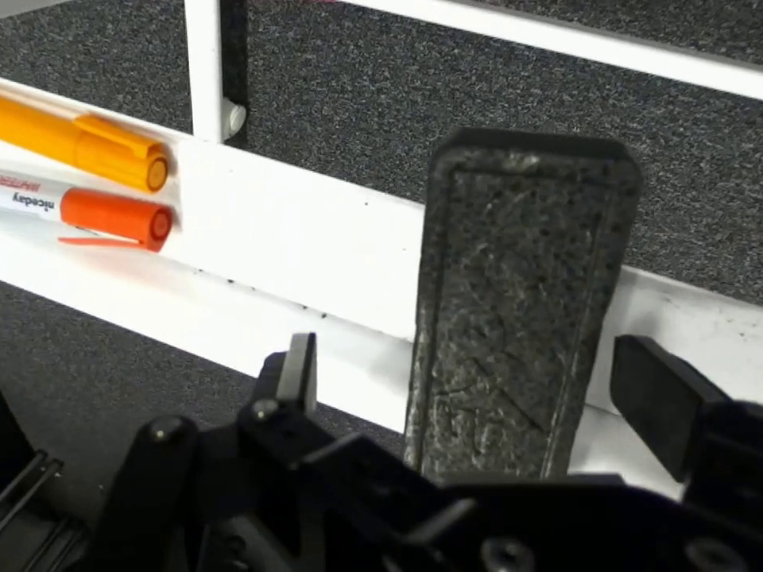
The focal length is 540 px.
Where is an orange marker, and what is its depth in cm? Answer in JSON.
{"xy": [25, 122], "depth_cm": 20.6}
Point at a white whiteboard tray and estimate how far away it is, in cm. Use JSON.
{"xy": [300, 214], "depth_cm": 19.7}
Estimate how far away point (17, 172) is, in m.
0.234
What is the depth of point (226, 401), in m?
1.724
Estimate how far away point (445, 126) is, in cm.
96.5
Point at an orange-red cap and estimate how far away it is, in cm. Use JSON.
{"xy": [109, 213], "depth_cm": 21.6}
